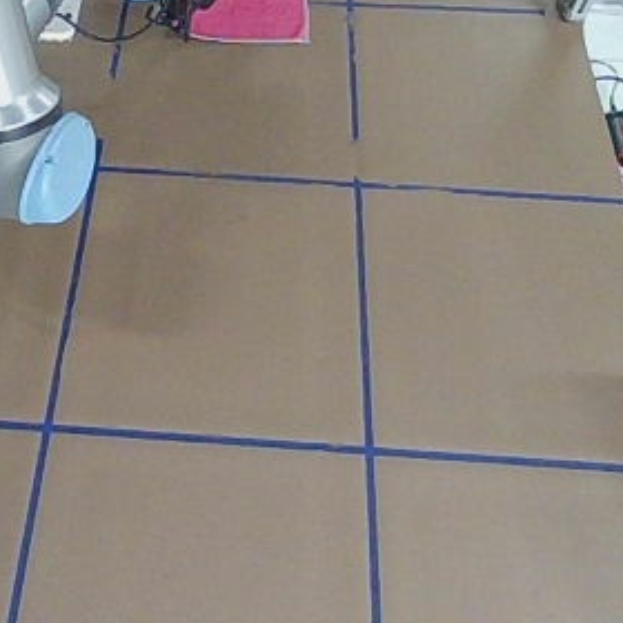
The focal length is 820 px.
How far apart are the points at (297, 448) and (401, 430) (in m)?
0.134
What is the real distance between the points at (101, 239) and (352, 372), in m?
0.399
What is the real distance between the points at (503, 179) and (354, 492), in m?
0.543
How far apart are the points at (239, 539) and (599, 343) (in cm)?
54.3
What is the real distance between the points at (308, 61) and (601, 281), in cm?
57.0
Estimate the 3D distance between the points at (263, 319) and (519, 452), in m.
0.356
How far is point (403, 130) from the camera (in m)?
1.302
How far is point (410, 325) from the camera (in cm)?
110.6
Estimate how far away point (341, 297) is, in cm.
112.8
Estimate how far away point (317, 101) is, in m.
1.338
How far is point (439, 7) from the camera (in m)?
1.463
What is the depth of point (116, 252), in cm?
117.2
